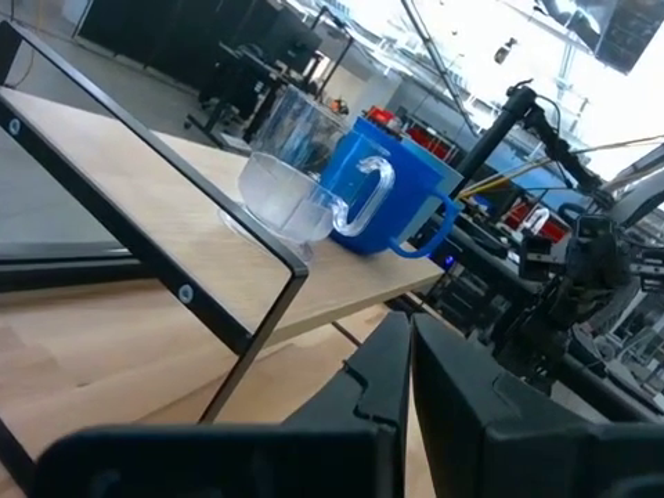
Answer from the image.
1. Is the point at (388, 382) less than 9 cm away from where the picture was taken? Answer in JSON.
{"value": true}
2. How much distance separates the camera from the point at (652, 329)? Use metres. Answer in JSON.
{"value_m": 3.263}
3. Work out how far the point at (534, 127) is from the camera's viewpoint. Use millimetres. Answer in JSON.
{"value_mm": 1081}
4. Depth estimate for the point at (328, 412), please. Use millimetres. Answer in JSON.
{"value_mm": 61}
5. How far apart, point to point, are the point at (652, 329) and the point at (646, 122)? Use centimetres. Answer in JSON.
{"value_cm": 159.4}
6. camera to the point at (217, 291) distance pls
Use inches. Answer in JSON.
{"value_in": 7.5}
